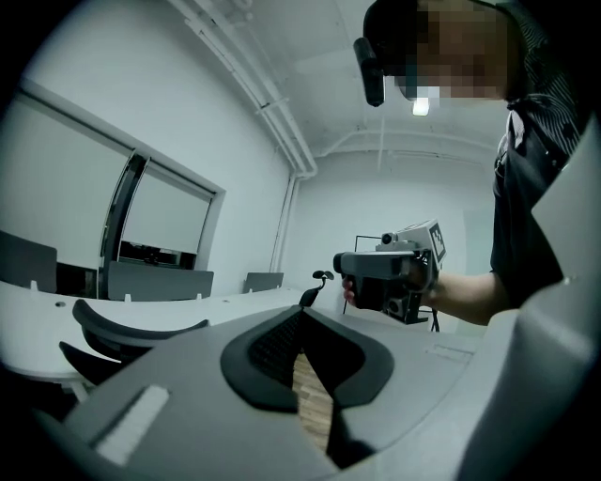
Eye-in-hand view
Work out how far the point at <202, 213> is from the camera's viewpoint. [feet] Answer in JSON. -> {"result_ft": 4.2}
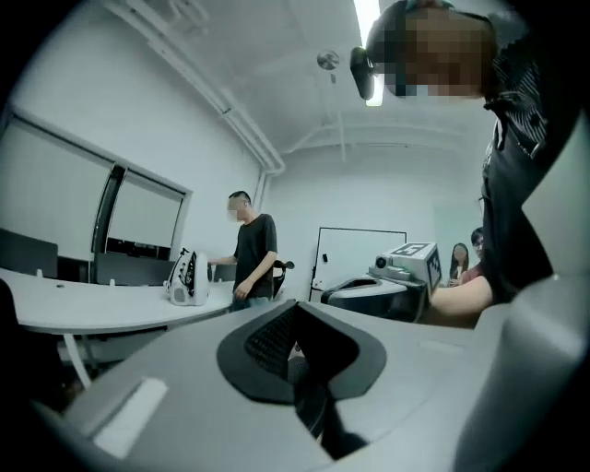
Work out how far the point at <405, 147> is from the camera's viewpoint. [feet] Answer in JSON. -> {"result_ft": 7.1}
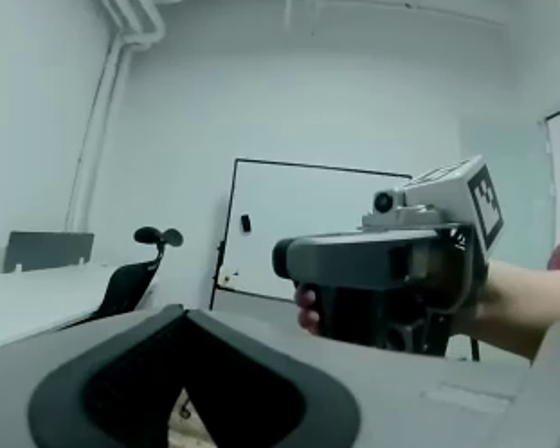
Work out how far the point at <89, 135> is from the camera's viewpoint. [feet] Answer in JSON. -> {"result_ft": 5.5}
